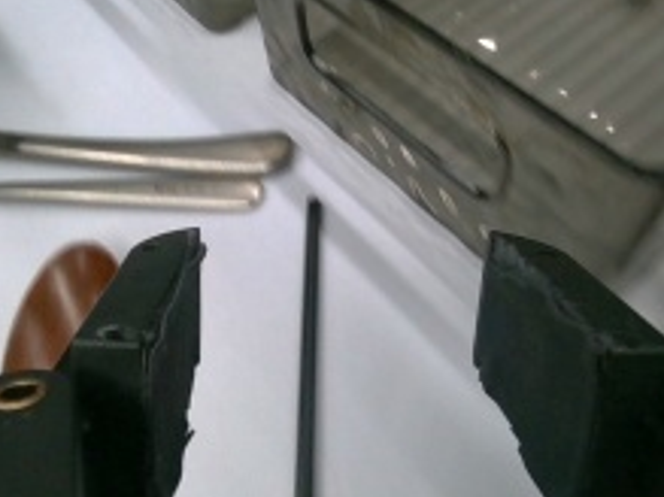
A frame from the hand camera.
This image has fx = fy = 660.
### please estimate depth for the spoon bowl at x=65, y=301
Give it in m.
0.195 metres.

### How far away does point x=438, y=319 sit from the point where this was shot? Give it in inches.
Around 8.0 inches.

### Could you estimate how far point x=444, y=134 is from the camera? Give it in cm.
19.7 centimetres or so.

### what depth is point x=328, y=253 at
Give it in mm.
218 millimetres or so.

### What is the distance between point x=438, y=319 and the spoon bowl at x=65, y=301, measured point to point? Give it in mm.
Roughly 113 millimetres in a straight line.

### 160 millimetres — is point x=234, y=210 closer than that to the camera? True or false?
False.

